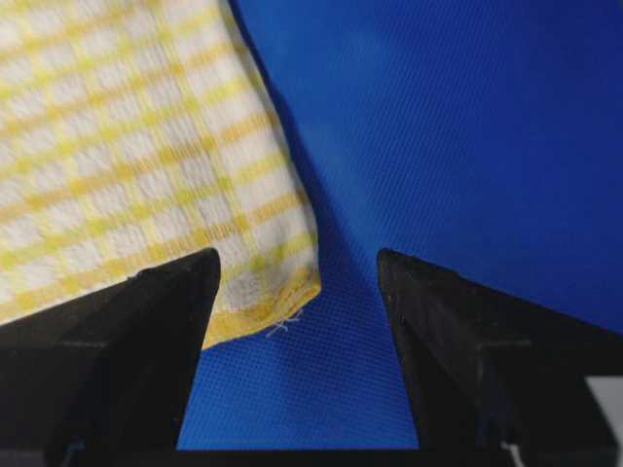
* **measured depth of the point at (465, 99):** 8.5 in.
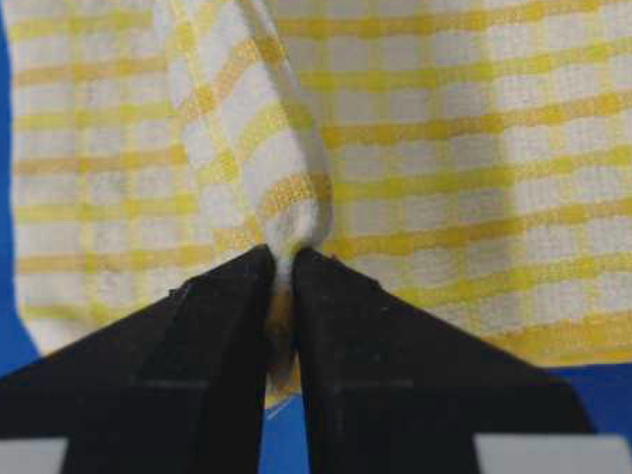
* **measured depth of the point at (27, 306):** 8.9 in.
